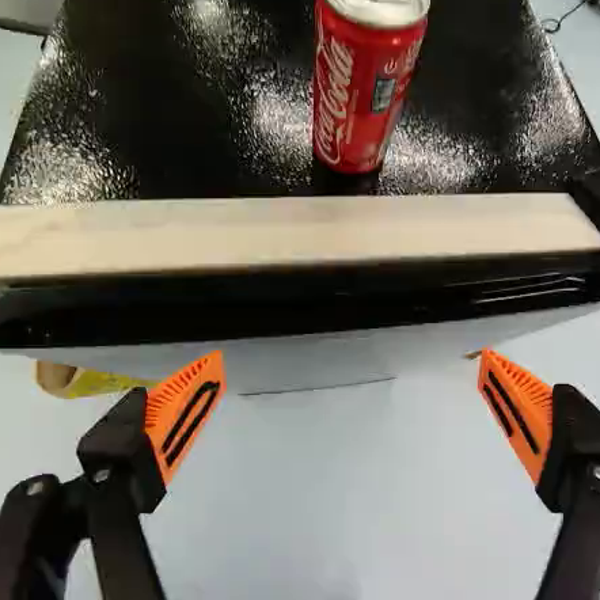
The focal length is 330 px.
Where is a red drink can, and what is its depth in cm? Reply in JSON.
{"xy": [369, 78], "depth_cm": 17.2}
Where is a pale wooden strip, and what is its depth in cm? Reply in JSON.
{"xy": [296, 236], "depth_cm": 22.0}
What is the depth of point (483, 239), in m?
0.24
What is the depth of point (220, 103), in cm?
25.4
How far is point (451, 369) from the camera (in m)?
1.04
